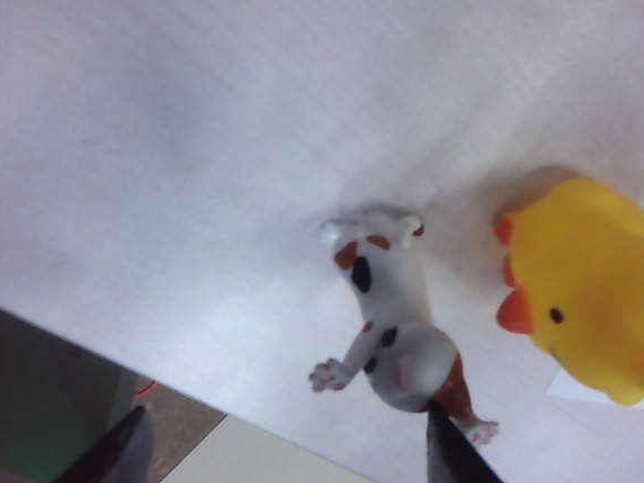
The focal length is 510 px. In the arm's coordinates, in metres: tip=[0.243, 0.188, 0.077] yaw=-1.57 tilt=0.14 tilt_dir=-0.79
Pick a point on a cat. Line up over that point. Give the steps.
Cat: at (393, 326)
Where the gripper would land: (295, 271)
Error right in the picture ≈ 0.021 m
Error up in the picture ≈ 0.008 m, ignoring height (the point only appears below the landing spot because of the viewpoint)
Picture right, in the arm's axes = (cos(yaw), sin(yaw)) = (cos(-1.57), sin(-1.57)) = (0.001, -1.000)
Picture up, in the arm's axes = (-sin(yaw), cos(yaw)) = (1.000, 0.001)
Move = error right × picture right + error up × picture up = 0.021 × (0.001, -1.000) + 0.008 × (1.000, 0.001) = (0.008, -0.021) m
Target = tip + move = (0.243, 0.188) + (0.008, -0.021) = (0.251, 0.167) m
Distance to move = √(0.008² + (-0.021)²) = 0.022 m
Already lined up (within 0.02 m)? 0.022 ≥ 0.02, so no
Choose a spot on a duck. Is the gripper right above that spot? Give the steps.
Duck: at (604, 293)
Where the gripper would land: (295, 271)
Error right in the picture ≈ 0.065 m
Error up in the picture ≈ 0.014 m, ignoring height (the point only appears below the landing spot because of the viewpoint)
Picture right, in the arm's axes = (cos(yaw), sin(yaw)) = (cos(-1.57), sin(-1.57)) = (0.001, -1.000)
Picture up, in the arm's axes = (-sin(yaw), cos(yaw)) = (1.000, 0.001)
Move = error right × picture right + error up × picture up = 0.065 × (0.001, -1.000) + 0.014 × (1.000, 0.001) = (0.014, -0.065) m
Target = tip + move = (0.243, 0.188) + (0.014, -0.065) = (0.257, 0.123) m
Distance to move = √(0.014² + (-0.065)²) = 0.066 m
Lined up (within 0.02 m)? 0.066 ≥ 0.02, so no
